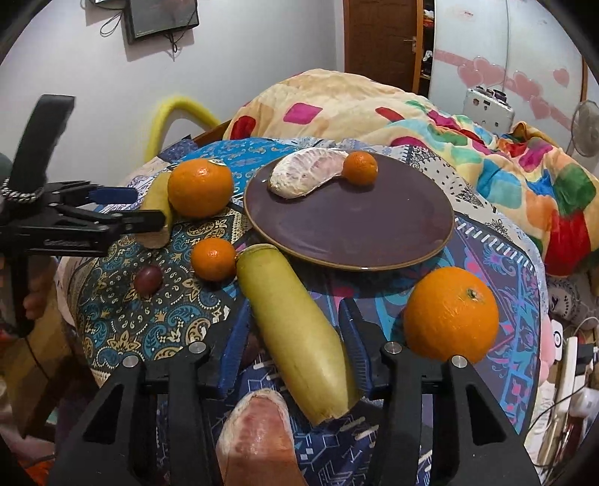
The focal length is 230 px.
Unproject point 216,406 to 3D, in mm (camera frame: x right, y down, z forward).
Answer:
(-41, 87, 100)

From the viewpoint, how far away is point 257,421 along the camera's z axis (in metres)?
0.085

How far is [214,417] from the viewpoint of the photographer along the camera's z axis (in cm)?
9.6

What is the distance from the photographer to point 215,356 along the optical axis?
0.072 meters

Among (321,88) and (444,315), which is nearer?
(444,315)

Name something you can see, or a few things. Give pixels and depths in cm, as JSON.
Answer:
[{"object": "plate", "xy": [374, 224], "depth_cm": 19.0}, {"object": "large orange", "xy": [450, 316], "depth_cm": 9.1}, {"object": "mandarin", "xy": [213, 259], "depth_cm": 14.7}, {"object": "pomelo wedge", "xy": [258, 437], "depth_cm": 7.8}, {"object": "dark plum", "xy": [148, 279], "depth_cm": 15.0}]

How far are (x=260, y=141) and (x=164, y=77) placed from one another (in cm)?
109.6

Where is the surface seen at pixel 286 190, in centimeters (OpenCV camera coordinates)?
(-0.6, -5.3, 20.6)

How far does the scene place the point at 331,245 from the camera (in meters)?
0.173

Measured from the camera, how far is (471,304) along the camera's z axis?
9.0 cm

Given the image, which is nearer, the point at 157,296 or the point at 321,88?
the point at 157,296

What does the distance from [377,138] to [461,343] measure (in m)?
0.411

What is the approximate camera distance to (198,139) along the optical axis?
623 millimetres

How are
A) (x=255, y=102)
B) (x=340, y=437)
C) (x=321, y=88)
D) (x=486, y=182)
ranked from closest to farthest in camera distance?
(x=340, y=437)
(x=486, y=182)
(x=321, y=88)
(x=255, y=102)

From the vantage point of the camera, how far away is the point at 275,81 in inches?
59.21

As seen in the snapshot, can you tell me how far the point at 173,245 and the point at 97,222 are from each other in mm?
87

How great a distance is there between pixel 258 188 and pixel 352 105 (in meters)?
0.478

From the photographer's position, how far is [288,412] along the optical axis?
99mm
